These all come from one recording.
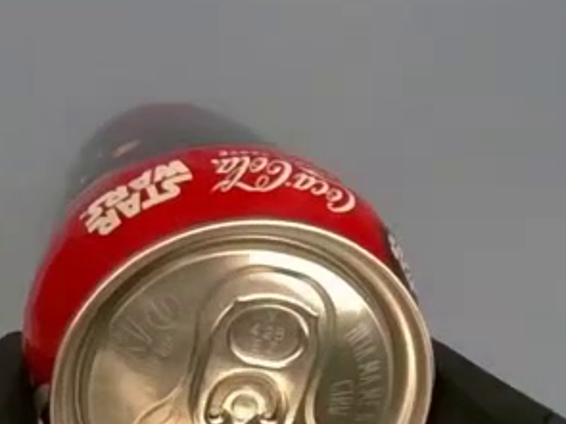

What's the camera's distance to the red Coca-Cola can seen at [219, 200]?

I'd say 8.5 cm.

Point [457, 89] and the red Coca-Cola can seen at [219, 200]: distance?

18.4 cm or so.

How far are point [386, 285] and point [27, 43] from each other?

My estimate is 17.6 cm.

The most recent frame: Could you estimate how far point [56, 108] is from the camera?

Approximately 21.6 cm.

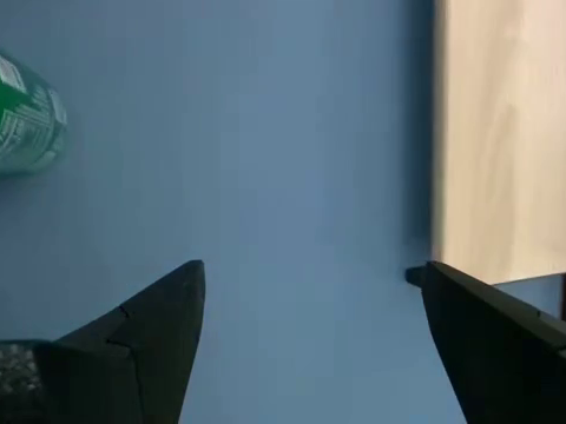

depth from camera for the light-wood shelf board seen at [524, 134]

I'd estimate 31.1 cm.

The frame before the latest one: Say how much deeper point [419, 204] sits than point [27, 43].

Depth difference is 3.6 cm.

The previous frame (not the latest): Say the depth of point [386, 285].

About 9.0 cm.

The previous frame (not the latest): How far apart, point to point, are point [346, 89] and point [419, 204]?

My estimate is 5.2 cm.

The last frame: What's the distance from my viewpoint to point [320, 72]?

29.1 cm.

